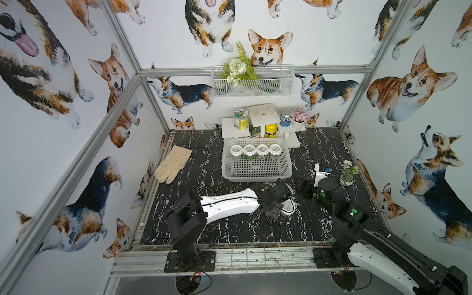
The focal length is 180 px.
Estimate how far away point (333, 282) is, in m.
0.706
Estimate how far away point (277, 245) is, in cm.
80.3
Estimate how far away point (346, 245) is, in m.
0.656
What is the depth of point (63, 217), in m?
0.548
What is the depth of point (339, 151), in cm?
112.2
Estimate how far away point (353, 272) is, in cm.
73.2
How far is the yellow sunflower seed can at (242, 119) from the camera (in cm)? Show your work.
Actual size ≈ 11.9 cm
Endpoints: (242, 108), (242, 130)
Size in pixels = 130 − 108 = 22 px
Depth = focal length × actual size / size in pixels = 180 × 11.9 / 22 = 97.4 cm
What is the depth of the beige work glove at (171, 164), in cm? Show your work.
Actual size ≈ 24.4 cm
Endpoints: (158, 181), (184, 147)
Size in pixels = √((184 − 158)² + (181 − 147)²) = 43 px
Depth = focal length × actual size / size in pixels = 180 × 24.4 / 43 = 102.1 cm
